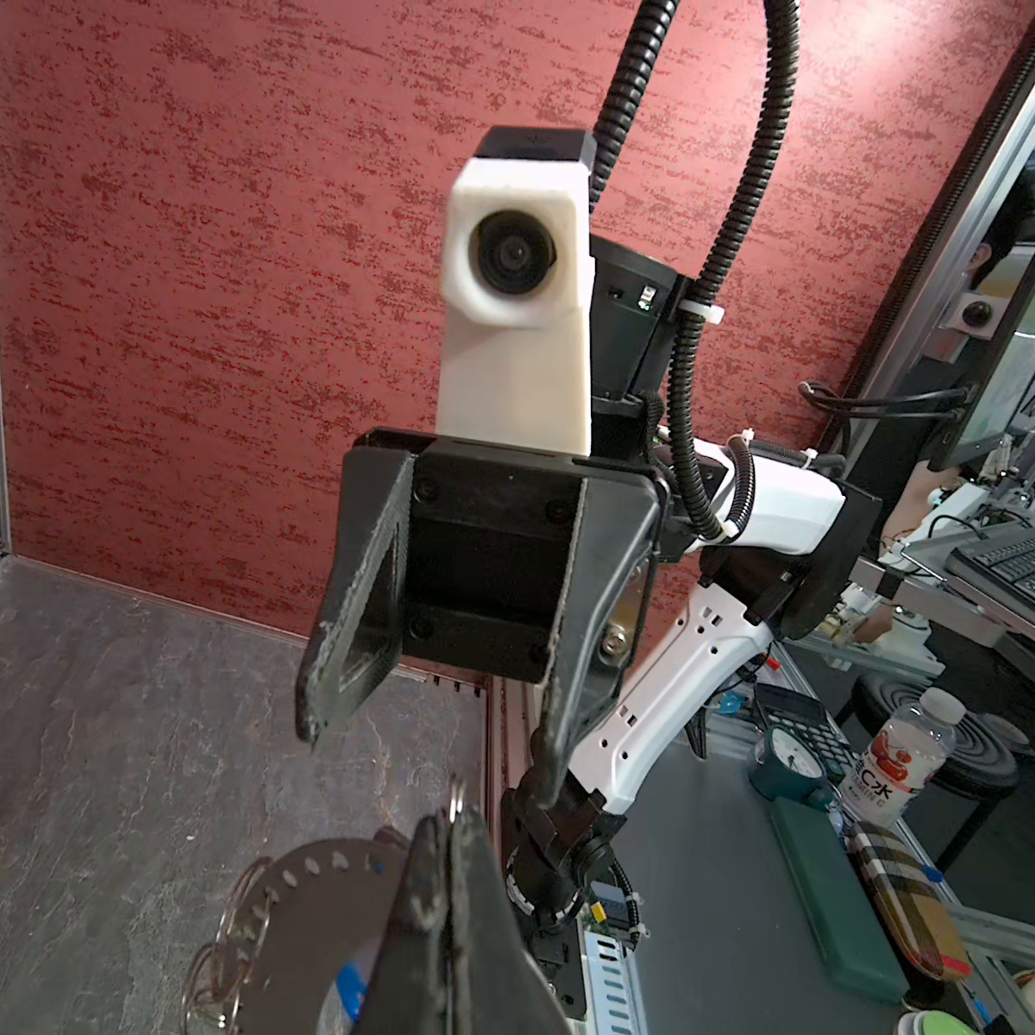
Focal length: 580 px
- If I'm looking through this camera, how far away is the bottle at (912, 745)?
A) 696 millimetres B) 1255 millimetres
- A
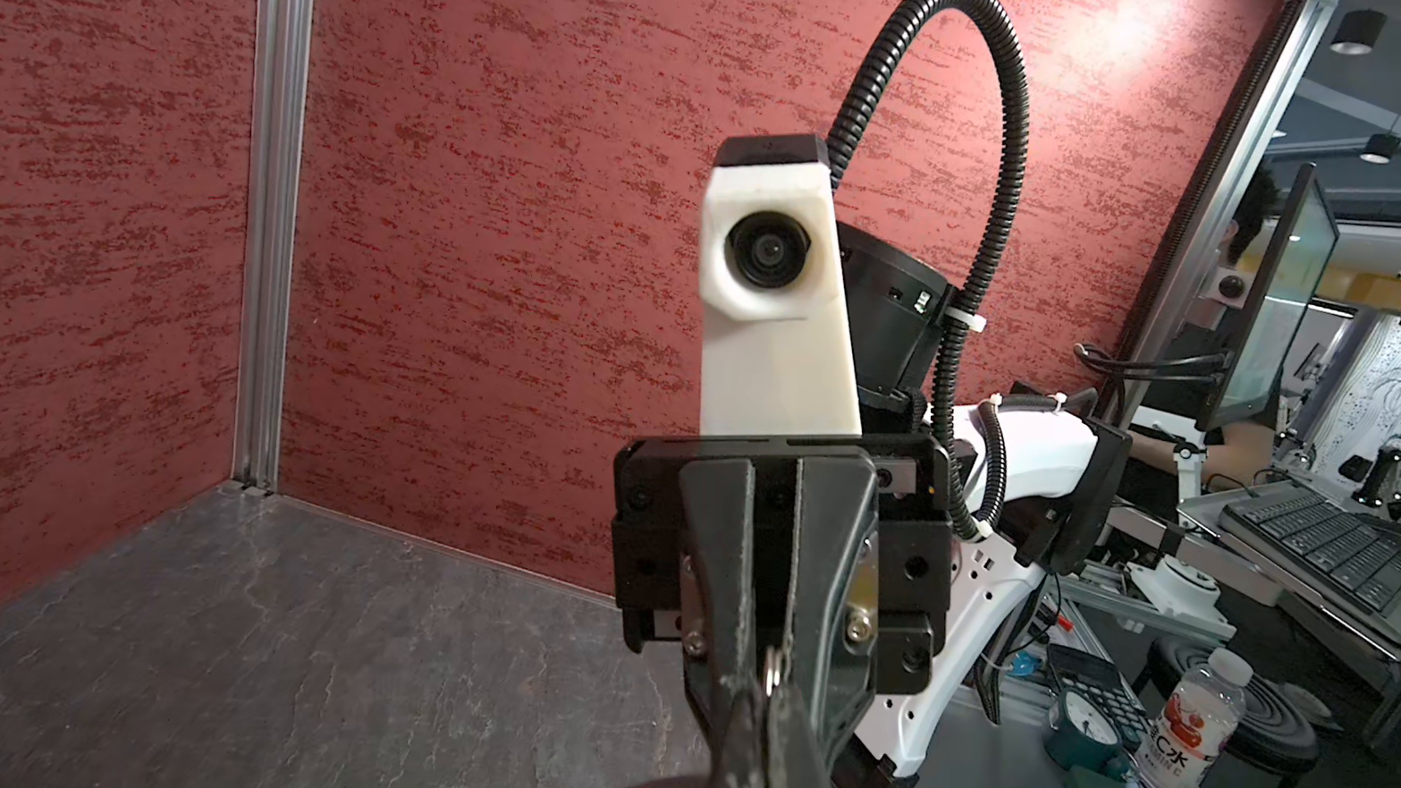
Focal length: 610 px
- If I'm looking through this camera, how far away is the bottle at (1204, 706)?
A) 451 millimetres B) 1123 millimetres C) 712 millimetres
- C
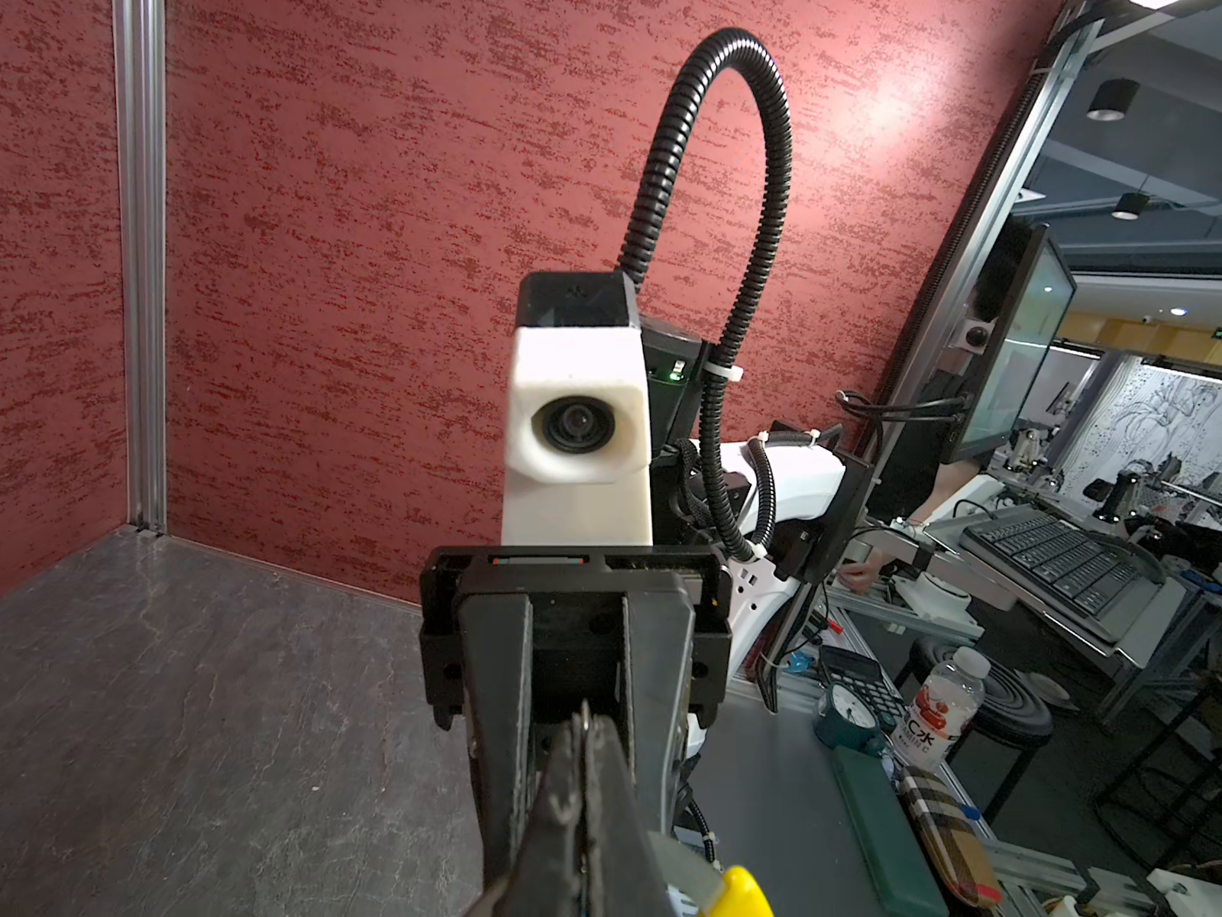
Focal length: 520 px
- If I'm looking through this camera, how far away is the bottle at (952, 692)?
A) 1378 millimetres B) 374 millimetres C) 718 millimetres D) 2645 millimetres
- C
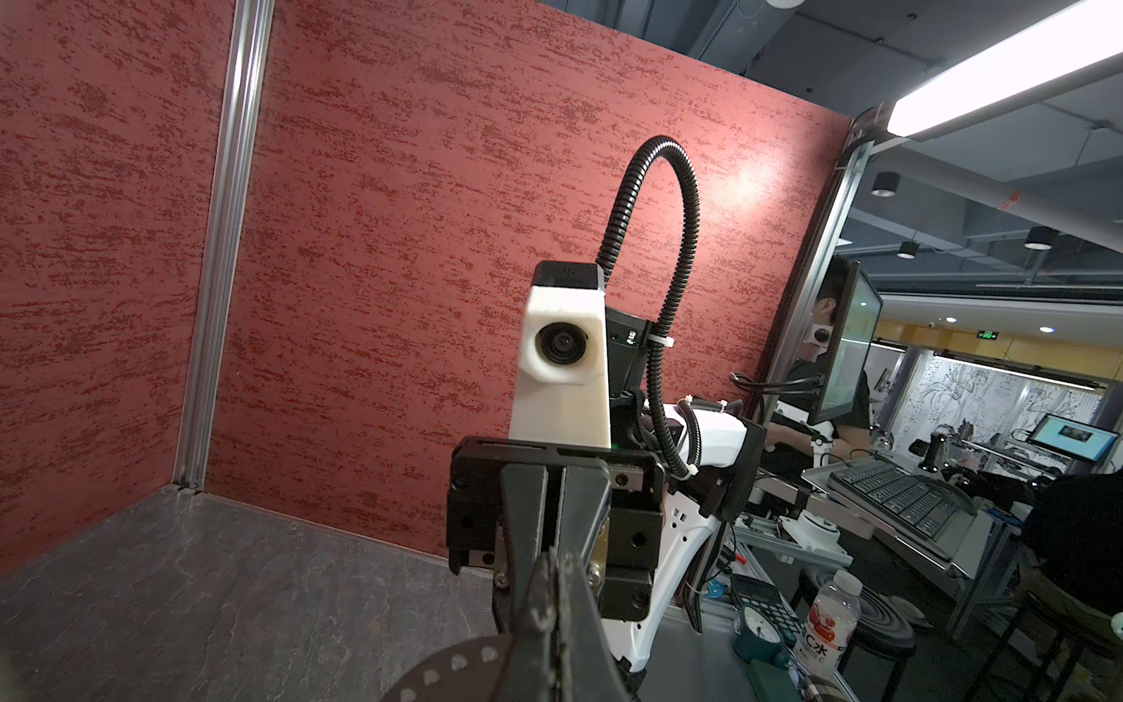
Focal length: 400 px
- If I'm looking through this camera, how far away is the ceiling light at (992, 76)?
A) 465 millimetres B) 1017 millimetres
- A
